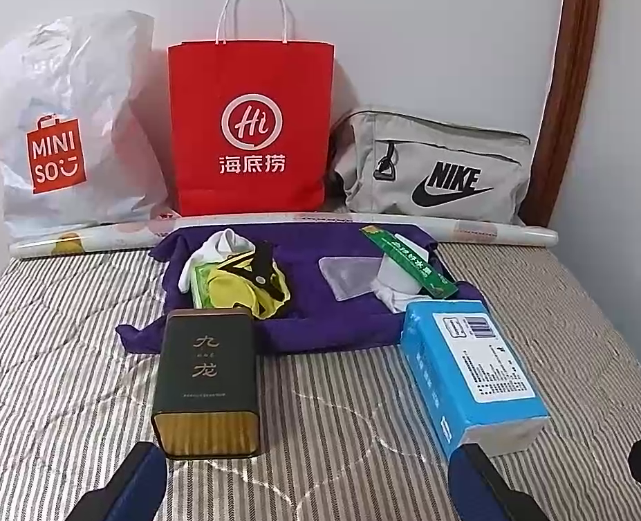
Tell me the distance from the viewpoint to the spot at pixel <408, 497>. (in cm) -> 29.1 cm.
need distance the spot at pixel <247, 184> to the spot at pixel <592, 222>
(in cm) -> 65.4 cm.
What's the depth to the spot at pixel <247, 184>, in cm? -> 62.9 cm.
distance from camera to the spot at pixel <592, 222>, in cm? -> 72.3 cm.
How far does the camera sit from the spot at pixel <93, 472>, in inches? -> 10.9 in.
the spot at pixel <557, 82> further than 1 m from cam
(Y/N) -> N.
